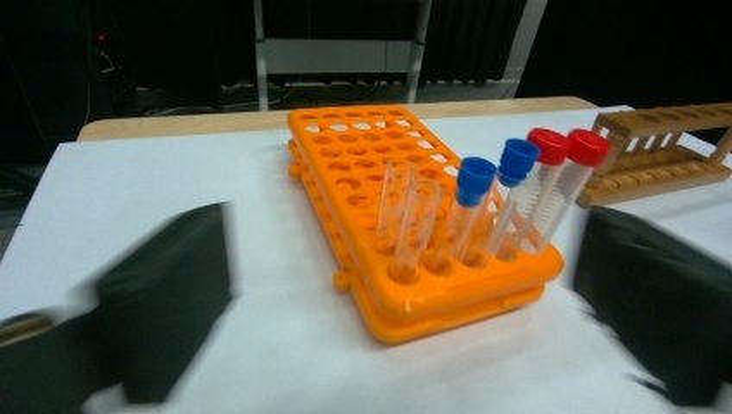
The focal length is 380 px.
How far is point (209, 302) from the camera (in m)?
0.075
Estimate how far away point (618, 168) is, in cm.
40.9
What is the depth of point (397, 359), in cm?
21.4
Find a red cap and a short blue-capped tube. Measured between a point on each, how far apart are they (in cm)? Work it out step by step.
Red cap: at (553, 144), depth: about 17.7 cm
Short blue-capped tube: at (477, 173), depth: about 17.1 cm
Gap across the image: about 4.1 cm
Depth gap = 17.7 - 17.1 = 0.6 cm
Total distance = sqrt(gap across the image^2 + depth gap^2) = sqrt(4.1^2 + 0.6^2) = 4.1 cm
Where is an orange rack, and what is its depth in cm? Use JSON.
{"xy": [346, 140], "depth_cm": 32.9}
